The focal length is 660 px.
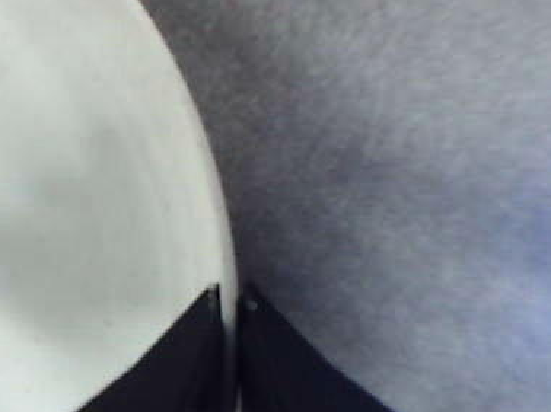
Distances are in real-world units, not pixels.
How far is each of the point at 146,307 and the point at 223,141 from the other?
0.143 feet

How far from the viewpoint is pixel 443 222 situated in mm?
156

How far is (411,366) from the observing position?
0.524ft

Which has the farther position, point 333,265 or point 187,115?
point 333,265

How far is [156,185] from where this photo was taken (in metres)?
0.14

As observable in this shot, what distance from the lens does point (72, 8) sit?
0.14m

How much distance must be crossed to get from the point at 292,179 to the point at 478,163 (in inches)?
1.67

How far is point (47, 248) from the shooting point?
0.15 meters

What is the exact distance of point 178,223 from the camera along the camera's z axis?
144mm

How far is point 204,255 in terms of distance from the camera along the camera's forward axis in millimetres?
141

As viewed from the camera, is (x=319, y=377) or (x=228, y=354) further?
(x=228, y=354)

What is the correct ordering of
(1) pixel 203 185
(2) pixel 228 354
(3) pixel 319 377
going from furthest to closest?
1. (1) pixel 203 185
2. (2) pixel 228 354
3. (3) pixel 319 377

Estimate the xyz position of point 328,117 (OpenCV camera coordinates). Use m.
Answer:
(0.013, -0.021, 0.157)

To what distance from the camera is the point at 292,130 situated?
15.8 centimetres

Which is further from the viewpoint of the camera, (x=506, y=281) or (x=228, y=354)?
(x=506, y=281)

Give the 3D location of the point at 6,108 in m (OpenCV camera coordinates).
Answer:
(-0.064, -0.023, 0.153)

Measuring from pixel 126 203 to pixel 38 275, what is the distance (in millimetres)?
30

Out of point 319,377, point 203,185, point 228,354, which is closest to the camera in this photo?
point 319,377

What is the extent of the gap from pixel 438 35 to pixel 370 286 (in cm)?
6.0

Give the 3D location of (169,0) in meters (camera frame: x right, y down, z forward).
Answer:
(-0.026, -0.051, 0.159)

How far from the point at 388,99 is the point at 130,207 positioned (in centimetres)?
6.5

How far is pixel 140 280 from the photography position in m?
0.15

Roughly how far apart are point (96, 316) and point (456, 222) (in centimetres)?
8.6
